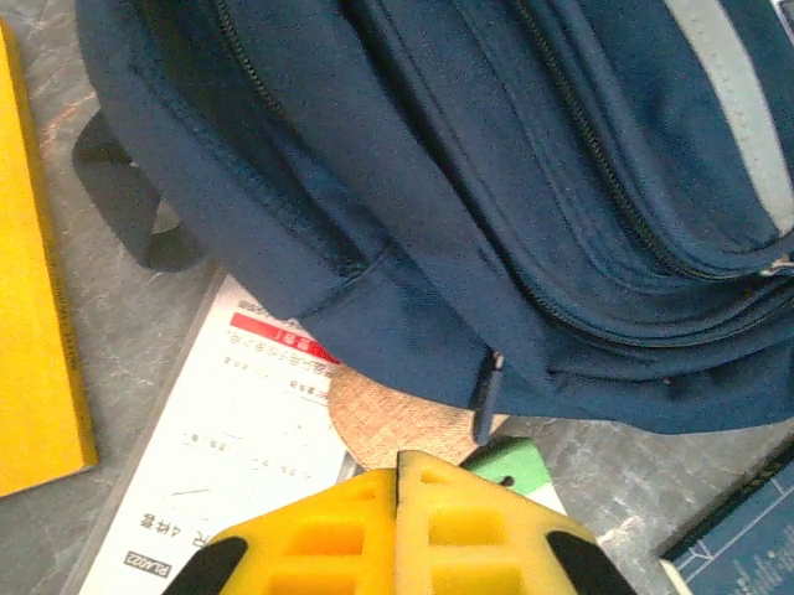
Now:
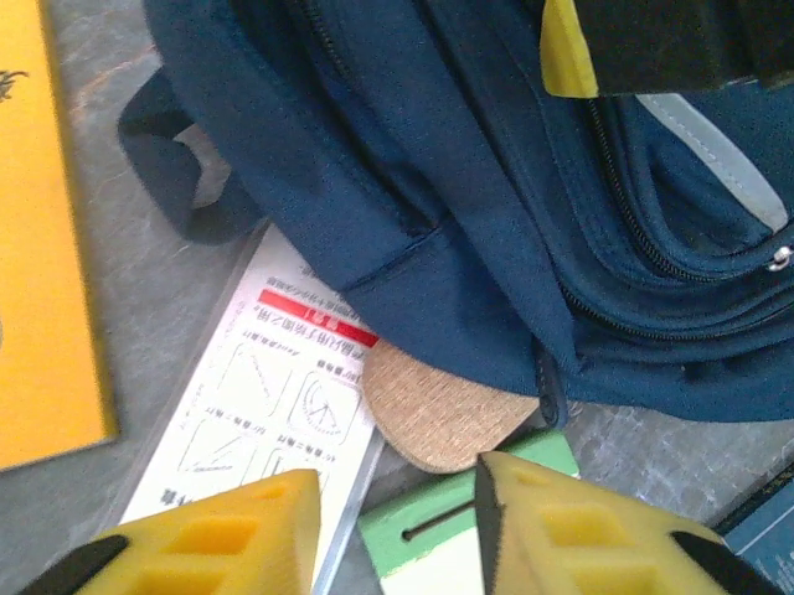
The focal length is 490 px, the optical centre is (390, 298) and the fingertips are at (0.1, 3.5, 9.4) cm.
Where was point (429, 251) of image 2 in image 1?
[367, 286]
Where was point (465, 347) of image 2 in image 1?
[420, 370]
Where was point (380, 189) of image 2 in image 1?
[311, 227]
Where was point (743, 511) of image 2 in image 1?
[722, 512]
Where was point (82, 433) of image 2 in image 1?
[64, 462]
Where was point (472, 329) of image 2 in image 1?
[425, 353]
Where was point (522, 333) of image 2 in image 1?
[479, 355]
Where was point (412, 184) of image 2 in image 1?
[347, 216]
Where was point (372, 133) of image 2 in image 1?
[304, 160]
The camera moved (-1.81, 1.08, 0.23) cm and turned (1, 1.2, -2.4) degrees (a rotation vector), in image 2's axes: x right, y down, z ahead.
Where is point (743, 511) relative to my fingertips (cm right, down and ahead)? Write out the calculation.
Same point in image 1: (722, 512)
Lens distortion: small
Corrected for the turn = (722, 512) rotated by (-1, -1.2, 2.4) degrees = (700, 533)
Parallax in x = 700 − 743 = -43 px
Pixels from centre = 700 − 390 = 310 px
Depth = (focal length × move right − pixels from centre × move ahead) / parallax = (490 × (-1.81) − 310 × 0.23) / (-43) = (-886.9 − 71.3) / (-43) = -958.2 / (-43) = 22.3 cm
Right of the camera ≈ 16.3 cm
Down from the camera ≈ 9.8 cm
From the fingertips = (right, down, depth) − fingertips = (16.3, 9.8, 22.3) − (0.1, 3.5, 9.4) = (16.2, 6.3, 12.9) cm
If I closed now, would that point be between the fingertips? no
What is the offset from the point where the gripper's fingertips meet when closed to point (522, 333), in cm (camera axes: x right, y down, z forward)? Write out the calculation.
Same point in image 1: (479, 355)
Lens distortion: small
Corrected for the turn = (479, 355) rotated by (-1, -1.2, 2.4) degrees = (466, 367)
Parallax in x = 466 − 522 = -56 px
Pixels from centre = 466 − 390 = 76 px
Depth = (focal length × move right − pixels from centre × move ahead) / parallax = (490 × (-1.81) − 76 × 0.23) / (-56) = (-886.9 − 17.48) / (-56) = -904.38 / (-56) = 16.1 cm
Right of the camera = (x − centre x) × depth / focal length = (522 − 390) × 16.1 / 490 = 4.3 cm
Down from the camera = (y − centre y) × depth / focal length = (333 − 298) × 16.1 / 490 = 1.1 cm
From the fingertips = (right, down, depth) − fingertips = (4.3, 1.1, 16.1) − (0.1, 3.5, 9.4) = (4.2, -2.4, 6.7) cm
If I closed now, would that point be between the fingertips? no
